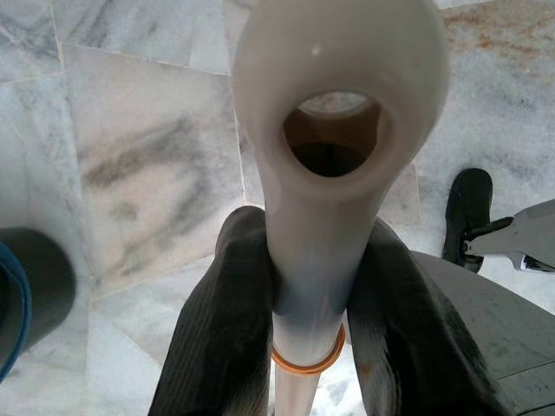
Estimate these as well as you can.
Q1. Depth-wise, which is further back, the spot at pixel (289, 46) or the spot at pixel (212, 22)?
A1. I'd go with the spot at pixel (212, 22).

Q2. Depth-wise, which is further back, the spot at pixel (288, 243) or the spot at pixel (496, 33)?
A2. I'd go with the spot at pixel (496, 33).

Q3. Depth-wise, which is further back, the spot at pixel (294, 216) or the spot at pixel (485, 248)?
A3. I'd go with the spot at pixel (485, 248).

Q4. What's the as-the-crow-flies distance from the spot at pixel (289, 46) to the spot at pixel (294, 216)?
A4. ~1.2 inches

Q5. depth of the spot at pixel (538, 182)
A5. Depth: 24.6 inches.

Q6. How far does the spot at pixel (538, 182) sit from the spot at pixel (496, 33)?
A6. 10.7 inches

